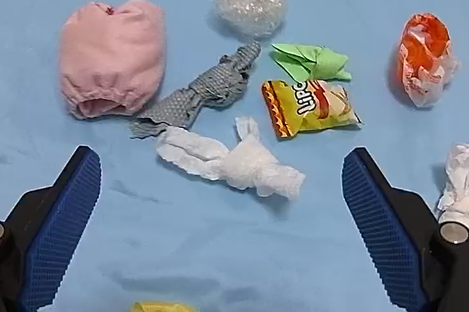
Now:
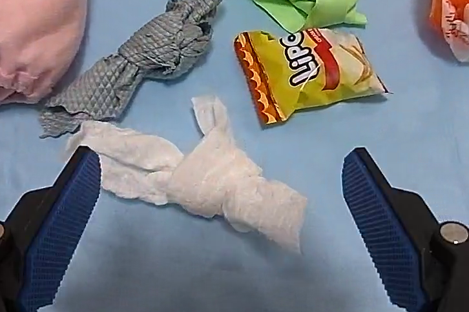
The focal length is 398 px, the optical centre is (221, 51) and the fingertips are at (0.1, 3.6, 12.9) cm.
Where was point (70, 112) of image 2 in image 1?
[154, 122]
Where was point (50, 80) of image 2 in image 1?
[144, 100]
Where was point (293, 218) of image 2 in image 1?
[296, 183]
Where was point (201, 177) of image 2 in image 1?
[241, 161]
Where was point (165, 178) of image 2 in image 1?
[217, 164]
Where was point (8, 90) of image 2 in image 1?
[115, 104]
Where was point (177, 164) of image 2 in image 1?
[225, 156]
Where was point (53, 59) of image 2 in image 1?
[149, 87]
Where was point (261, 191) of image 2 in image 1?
[278, 169]
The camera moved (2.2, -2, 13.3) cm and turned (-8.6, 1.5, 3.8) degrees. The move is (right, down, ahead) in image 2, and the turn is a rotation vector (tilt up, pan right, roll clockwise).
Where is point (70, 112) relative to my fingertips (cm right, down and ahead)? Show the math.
Same point in image 1: (154, 122)
Lens distortion: too large to triangulate
Depth by eye ≈ 21.3 cm
Right of the camera ≈ -8.6 cm
Down from the camera ≈ 3.5 cm
From the fingertips = (right, down, depth) - fingertips = (-8.6, 3.5, 21.3) - (0.1, 3.6, 12.9) = (-8.7, -0.1, 8.4) cm
Between the fingers? no
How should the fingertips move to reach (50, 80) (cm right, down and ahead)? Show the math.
Same point in image 1: (144, 100)
Lens distortion: too large to triangulate
Depth by eye ≈ 20.9 cm
Right of the camera ≈ -9.6 cm
Down from the camera ≈ 1.6 cm
From the fingertips = (right, down, depth) - fingertips = (-9.6, 1.6, 20.9) - (0.1, 3.6, 12.9) = (-9.7, -2.0, 8.0) cm
Between the fingers? no
